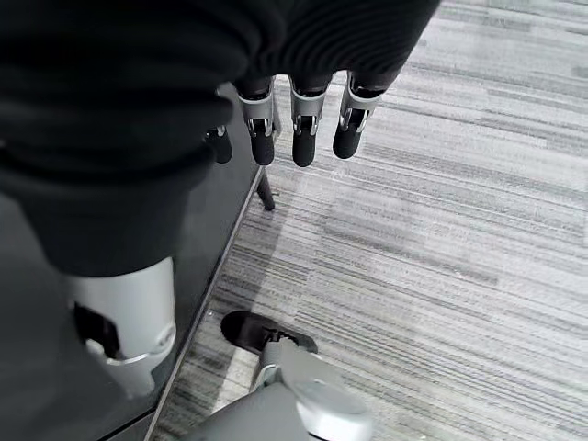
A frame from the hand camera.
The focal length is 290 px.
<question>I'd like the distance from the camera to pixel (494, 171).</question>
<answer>59.1 cm</answer>
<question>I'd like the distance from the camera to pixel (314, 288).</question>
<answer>58.2 cm</answer>
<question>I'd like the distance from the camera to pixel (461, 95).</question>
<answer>65.1 cm</answer>
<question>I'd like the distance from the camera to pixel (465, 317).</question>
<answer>52.6 cm</answer>
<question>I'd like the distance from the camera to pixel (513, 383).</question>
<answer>48.8 cm</answer>
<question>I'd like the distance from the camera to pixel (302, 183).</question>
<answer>65.4 cm</answer>
